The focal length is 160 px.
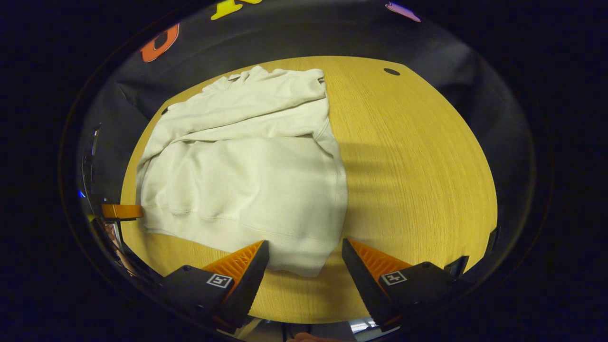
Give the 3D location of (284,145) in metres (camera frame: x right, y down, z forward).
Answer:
(-0.028, -0.045, 0.200)

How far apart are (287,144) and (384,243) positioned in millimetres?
191

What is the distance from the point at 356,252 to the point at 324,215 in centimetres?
6.3

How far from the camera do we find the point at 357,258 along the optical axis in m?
0.101

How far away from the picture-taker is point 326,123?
208 millimetres

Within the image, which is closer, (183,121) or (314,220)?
(314,220)

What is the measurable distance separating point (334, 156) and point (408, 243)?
0.528 feet

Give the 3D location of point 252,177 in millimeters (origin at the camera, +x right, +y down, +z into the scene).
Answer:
(-66, 4, 184)

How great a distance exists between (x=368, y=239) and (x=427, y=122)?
0.274m

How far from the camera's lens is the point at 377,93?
0.257 m

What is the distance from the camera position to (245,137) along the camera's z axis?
0.210 metres

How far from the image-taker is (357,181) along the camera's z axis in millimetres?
183

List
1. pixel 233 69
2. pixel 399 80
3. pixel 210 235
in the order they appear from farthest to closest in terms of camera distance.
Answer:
pixel 233 69, pixel 399 80, pixel 210 235

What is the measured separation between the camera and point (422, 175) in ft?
0.570

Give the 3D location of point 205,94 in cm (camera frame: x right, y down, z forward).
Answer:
(-30.5, -28.1, 33.0)

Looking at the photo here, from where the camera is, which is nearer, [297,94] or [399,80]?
[297,94]

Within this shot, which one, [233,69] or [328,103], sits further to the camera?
[233,69]

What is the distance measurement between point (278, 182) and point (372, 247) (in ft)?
0.473

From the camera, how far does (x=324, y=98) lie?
236 mm

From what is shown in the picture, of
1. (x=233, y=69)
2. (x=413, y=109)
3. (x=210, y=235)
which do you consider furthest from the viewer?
(x=233, y=69)

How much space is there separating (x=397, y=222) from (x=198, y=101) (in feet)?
1.834

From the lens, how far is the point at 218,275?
0.065 meters

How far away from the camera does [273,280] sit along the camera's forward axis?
139mm
